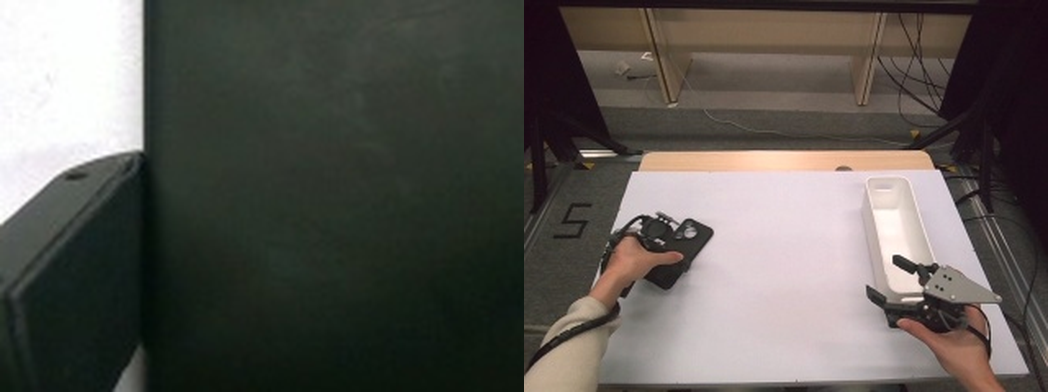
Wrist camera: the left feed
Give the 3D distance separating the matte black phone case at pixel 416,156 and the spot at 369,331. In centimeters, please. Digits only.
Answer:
2.4
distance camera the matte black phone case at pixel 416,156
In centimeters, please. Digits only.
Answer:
8.8
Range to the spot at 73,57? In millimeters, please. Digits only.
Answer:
120
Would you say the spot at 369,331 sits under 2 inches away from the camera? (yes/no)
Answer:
no
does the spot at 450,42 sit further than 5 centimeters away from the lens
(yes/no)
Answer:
yes
